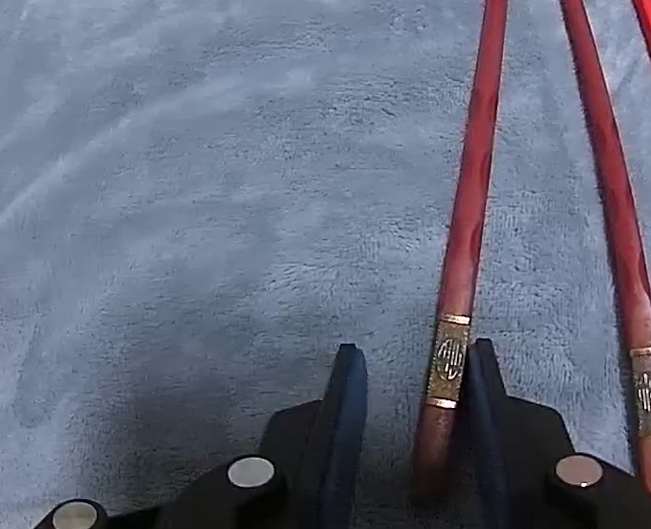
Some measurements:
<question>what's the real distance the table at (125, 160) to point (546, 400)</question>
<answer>roughly 12.0 centimetres</answer>
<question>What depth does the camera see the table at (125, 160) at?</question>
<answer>roughly 15.0 centimetres</answer>
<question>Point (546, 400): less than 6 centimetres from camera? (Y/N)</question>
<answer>N</answer>
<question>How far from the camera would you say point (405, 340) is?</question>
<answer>roughly 12.8 centimetres</answer>
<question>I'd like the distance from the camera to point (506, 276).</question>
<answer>roughly 13.0 centimetres</answer>
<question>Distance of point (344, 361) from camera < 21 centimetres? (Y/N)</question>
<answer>Y</answer>
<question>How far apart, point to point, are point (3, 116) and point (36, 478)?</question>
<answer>roughly 10.7 centimetres</answer>
